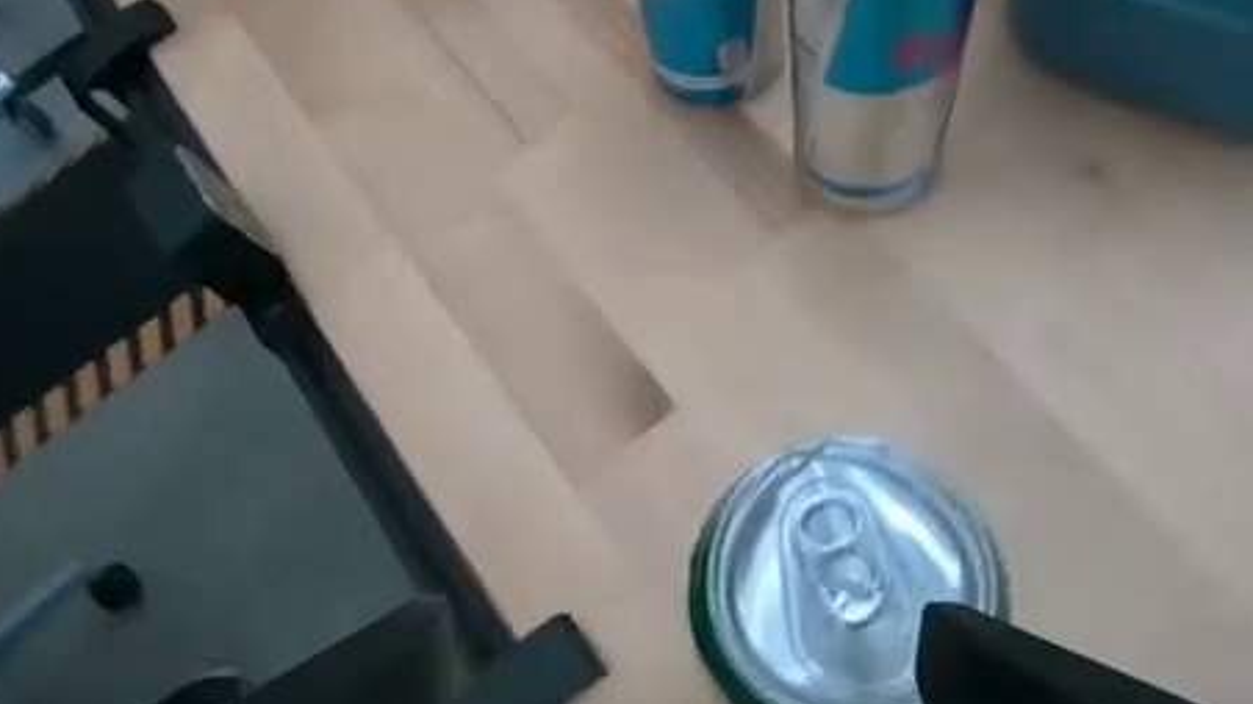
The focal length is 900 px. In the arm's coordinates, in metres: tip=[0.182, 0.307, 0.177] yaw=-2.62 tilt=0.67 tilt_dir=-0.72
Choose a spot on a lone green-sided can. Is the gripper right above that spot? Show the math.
Lone green-sided can: at (849, 591)
Where the gripper would land: (742, 658)
Gap right in the picture ≈ 0.020 m
Gap up in the picture ≈ 0.011 m
Picture right, in the arm's axes = (cos(yaw), sin(yaw)) = (cos(-2.62), sin(-2.62)) = (-0.867, -0.498)
Picture up, in the arm's axes = (-sin(yaw), cos(yaw)) = (0.498, -0.867)
Move = gap right × picture right + gap up × picture up = 0.020 × (-0.867, -0.498) + 0.011 × (0.498, -0.867) = (-0.012, -0.019) m
Goal = tip + move = (0.182, 0.307) + (-0.012, -0.019) = (0.170, 0.288) m
Length of the move = √((-0.012)² + (-0.019)²) = 0.022 m
Lined up (within 0.02 m)? 0.022 ≥ 0.02, so no
